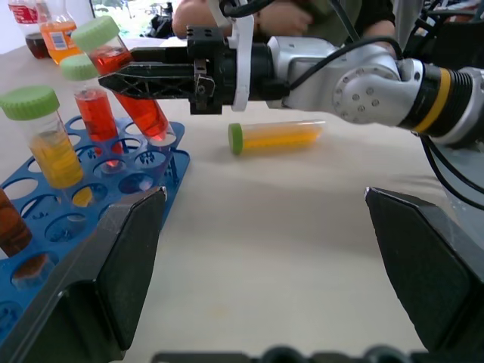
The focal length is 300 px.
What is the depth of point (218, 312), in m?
0.213
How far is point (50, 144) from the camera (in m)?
0.226
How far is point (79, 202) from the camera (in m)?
0.249
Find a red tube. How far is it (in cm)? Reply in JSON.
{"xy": [89, 104], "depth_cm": 28.4}
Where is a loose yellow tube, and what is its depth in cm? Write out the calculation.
Location: (277, 136)
Opposite edges: (228, 139), (317, 136)
Size in the image = sqrt((317 - 228)^2 + (139 - 136)^2) = 89 px
Real size ≈ 11.3 cm
Distance from the camera = focal length * real size / size in the image = 300 * 11.3 / 89 = 38.1 cm
